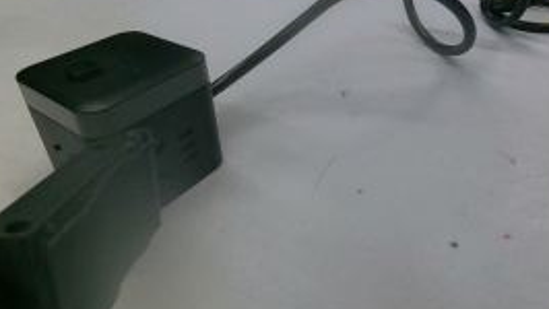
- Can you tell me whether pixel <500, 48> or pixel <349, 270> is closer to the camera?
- That's pixel <349, 270>.
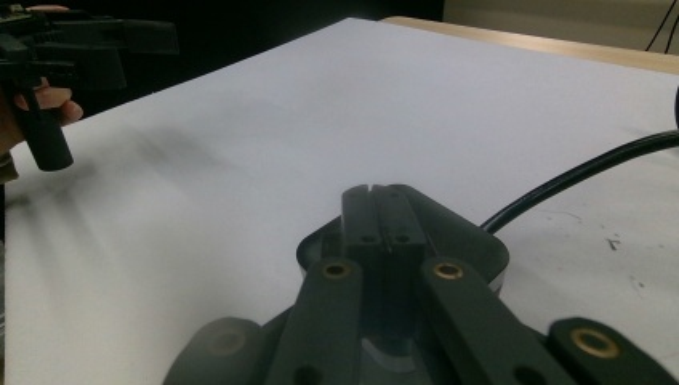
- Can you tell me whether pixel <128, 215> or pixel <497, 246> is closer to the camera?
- That's pixel <497, 246>.
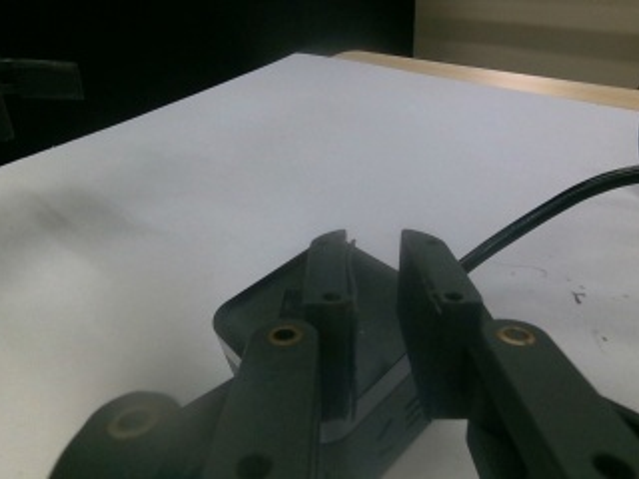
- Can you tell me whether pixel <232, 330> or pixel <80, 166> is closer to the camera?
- That's pixel <232, 330>.
